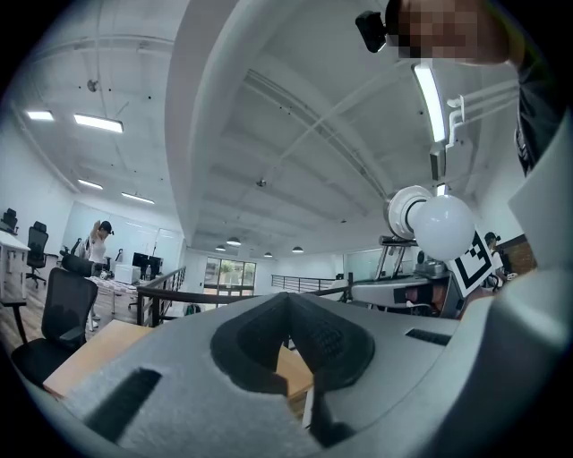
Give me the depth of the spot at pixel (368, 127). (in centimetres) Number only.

179.5

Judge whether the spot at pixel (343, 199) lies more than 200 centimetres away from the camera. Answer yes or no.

yes

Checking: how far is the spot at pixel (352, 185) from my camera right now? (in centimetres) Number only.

358.9

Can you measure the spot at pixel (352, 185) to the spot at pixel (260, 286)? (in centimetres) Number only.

721.3

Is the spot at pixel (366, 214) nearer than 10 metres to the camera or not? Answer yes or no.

yes

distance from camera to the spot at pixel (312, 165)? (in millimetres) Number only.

3036

